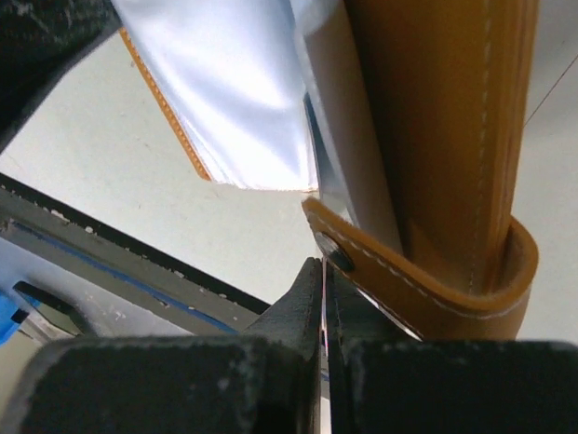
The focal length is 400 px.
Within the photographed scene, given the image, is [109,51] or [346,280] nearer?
[346,280]

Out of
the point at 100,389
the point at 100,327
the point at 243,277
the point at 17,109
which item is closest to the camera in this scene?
the point at 100,389

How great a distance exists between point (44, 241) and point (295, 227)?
27.4 centimetres

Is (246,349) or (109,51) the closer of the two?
(246,349)

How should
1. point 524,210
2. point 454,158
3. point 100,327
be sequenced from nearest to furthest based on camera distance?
point 454,158 → point 524,210 → point 100,327

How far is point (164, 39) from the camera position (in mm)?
119

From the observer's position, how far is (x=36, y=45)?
0.344 feet

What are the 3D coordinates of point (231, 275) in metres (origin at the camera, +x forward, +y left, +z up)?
(0.274, 0.038, -0.039)

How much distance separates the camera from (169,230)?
0.857 ft

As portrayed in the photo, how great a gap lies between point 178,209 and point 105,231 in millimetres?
102

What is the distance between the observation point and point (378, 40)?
0.300 feet

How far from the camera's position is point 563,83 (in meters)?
0.096

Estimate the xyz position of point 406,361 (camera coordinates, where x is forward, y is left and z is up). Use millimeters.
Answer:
(33, -10, -12)

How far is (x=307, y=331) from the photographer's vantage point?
82 mm

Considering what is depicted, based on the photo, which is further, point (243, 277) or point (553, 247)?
point (243, 277)

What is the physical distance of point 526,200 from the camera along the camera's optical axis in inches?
5.03

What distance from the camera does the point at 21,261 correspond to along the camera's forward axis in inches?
18.22

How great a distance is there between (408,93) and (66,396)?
85mm

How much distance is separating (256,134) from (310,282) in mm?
54

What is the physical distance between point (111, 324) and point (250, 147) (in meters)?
0.469

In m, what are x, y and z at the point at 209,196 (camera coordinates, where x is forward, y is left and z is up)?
(0.211, 0.040, 0.011)

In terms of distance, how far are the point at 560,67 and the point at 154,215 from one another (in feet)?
0.729

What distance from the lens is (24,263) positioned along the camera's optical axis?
467 millimetres
